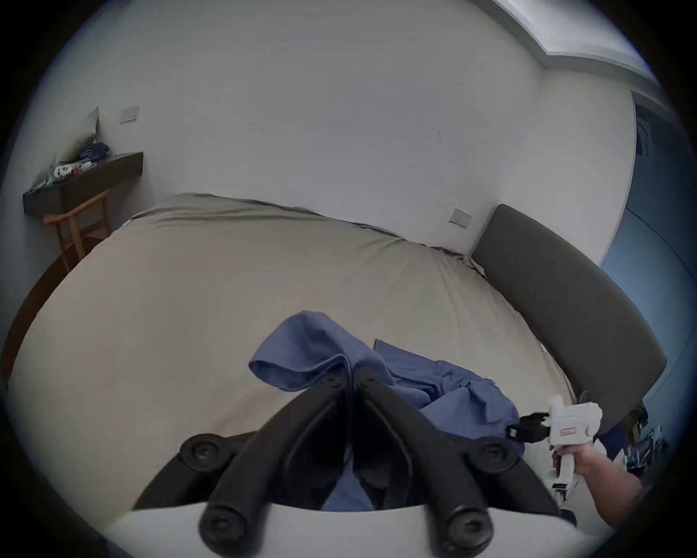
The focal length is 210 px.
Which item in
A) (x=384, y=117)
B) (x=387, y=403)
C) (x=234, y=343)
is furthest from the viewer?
(x=384, y=117)

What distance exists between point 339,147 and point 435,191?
60.7cm

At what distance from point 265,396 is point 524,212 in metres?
1.59

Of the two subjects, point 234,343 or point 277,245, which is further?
point 277,245

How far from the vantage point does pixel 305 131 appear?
799 millimetres

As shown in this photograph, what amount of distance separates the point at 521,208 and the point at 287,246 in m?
1.44

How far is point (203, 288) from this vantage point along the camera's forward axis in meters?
0.42

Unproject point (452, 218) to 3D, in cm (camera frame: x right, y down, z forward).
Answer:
(67.3, -39.7, 120.1)

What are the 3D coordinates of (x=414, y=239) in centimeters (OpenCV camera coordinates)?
(41.9, -25.5, 126.0)

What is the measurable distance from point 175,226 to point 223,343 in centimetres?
56.2

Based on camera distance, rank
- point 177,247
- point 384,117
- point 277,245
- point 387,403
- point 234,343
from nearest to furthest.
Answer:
point 387,403, point 234,343, point 177,247, point 277,245, point 384,117

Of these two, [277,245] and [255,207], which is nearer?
[277,245]

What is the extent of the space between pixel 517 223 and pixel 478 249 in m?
0.36

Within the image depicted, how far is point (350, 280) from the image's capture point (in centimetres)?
65.3

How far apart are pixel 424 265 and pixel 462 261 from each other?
0.54 meters

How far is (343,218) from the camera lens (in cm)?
110.8

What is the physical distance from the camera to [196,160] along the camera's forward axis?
0.75 metres

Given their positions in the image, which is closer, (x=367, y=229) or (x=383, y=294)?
(x=383, y=294)

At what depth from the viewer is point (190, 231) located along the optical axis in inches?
22.60

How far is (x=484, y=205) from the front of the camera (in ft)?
3.82

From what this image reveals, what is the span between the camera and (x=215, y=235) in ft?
2.00

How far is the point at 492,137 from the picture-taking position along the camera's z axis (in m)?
0.88

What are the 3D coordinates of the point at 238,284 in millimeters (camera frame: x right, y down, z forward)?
(-278, 11, 474)
